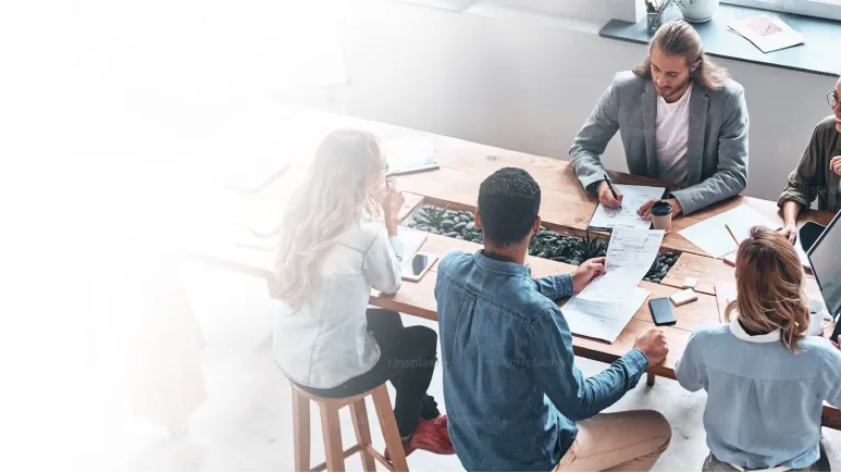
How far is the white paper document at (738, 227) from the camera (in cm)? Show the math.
Endpoints: (677, 233), (780, 223)
Real size ≈ 26.5 cm
Size in the image = √((780 − 677)² + (233 − 223)²) = 103 px
Focal length ≈ 1260 px
Depth = focal length × real size / size in the image = 1260 × 26.5 / 103 = 324.2 cm
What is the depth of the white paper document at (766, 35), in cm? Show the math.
Endpoints: (726, 26), (804, 43)
Real size ≈ 27.9 cm
Size in the image = √((804 − 726)² + (43 − 26)²) = 80 px
Depth = focal length × real size / size in the image = 1260 × 27.9 / 80 = 439.4 cm
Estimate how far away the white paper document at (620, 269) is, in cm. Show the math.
Endpoints: (575, 296), (664, 231)
Real size ≈ 27.1 cm
Size in the image = √((664 − 575)² + (296 − 231)²) = 110 px
Depth = focal length × real size / size in the image = 1260 × 27.1 / 110 = 310.4 cm
